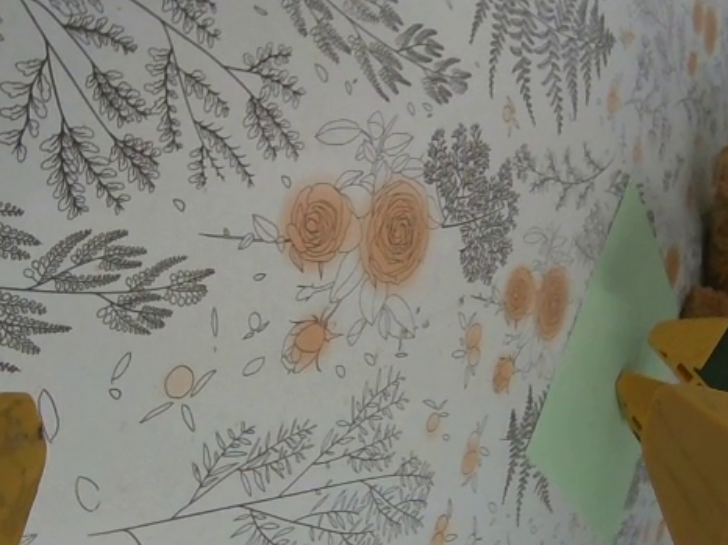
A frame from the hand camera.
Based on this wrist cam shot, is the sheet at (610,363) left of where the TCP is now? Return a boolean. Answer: false
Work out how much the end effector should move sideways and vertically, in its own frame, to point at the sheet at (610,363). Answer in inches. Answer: right by 7.1 in, down by 8.1 in
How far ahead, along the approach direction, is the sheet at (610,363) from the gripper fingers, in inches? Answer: 9.8 in
